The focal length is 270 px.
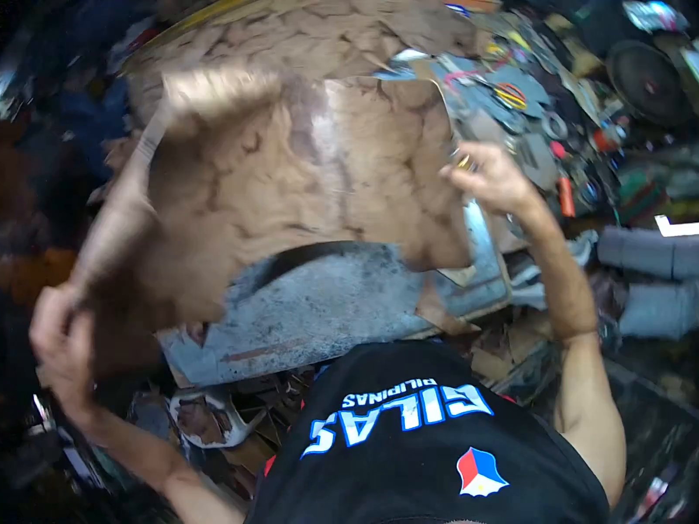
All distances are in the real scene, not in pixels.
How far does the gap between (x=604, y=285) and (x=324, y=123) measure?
5.902ft

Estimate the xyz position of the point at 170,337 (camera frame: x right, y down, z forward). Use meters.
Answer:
(-0.448, 0.187, 0.545)

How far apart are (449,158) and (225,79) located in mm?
284

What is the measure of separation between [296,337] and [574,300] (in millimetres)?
508

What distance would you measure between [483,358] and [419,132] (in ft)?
4.858

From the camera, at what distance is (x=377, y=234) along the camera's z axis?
44.9 centimetres

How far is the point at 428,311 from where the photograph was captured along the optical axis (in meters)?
0.527

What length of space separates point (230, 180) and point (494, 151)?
34.3 centimetres

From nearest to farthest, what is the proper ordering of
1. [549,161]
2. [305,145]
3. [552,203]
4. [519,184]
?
[519,184], [305,145], [549,161], [552,203]

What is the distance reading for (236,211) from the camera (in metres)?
0.374

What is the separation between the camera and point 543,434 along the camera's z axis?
16.4 cm

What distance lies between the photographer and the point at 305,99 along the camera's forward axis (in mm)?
379

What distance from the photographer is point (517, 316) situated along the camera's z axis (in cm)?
142.0

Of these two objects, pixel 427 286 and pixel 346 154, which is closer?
pixel 346 154

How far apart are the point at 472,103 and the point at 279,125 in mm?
525

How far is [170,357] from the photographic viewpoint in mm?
544

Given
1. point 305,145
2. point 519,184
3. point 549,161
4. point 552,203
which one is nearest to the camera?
point 519,184

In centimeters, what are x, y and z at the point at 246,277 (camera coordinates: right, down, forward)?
(-22.2, 3.4, 54.9)

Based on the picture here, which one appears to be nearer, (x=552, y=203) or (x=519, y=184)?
(x=519, y=184)

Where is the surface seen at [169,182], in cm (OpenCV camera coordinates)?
(-19.7, -8.6, 23.5)

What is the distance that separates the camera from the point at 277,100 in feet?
1.093

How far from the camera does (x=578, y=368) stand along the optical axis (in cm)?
20.4

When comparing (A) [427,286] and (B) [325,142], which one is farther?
(A) [427,286]
